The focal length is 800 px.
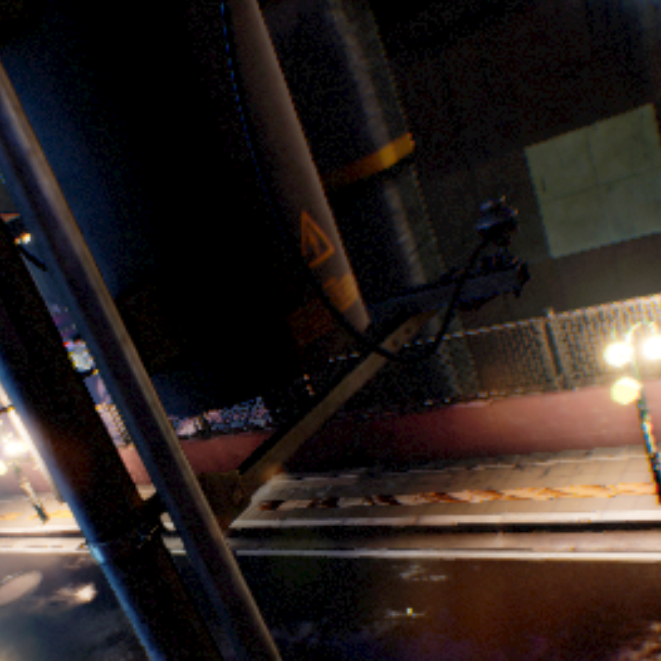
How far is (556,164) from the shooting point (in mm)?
23521

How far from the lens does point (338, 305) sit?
2.66m

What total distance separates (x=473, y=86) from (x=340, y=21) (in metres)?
9.77

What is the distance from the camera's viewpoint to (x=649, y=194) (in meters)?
22.8

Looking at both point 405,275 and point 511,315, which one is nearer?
point 405,275

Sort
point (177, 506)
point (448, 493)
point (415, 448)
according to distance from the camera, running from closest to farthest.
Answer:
point (177, 506) → point (448, 493) → point (415, 448)

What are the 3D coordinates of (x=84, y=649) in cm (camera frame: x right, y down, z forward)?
(-425, 552, 1280)

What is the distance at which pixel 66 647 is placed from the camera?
13074 mm

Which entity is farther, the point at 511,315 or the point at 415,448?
the point at 511,315

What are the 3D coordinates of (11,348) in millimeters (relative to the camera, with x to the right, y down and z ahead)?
(-826, 41, 2013)

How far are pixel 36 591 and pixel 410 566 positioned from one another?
28.0 feet

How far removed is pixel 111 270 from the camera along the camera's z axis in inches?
99.8

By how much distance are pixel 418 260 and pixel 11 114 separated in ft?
46.4

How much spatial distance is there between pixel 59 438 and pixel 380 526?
11631 mm

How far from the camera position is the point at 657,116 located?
2214cm

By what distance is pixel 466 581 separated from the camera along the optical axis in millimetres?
11282

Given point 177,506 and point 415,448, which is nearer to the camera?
point 177,506

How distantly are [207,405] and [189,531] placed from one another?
1.52 ft

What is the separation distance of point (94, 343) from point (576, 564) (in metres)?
10.1

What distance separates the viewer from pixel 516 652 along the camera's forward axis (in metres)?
9.57

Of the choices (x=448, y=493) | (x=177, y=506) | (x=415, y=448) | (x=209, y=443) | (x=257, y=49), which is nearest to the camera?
(x=177, y=506)

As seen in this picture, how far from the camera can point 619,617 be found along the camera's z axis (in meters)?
9.67

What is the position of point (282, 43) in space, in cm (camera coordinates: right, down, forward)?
(-96, -459, 1490)
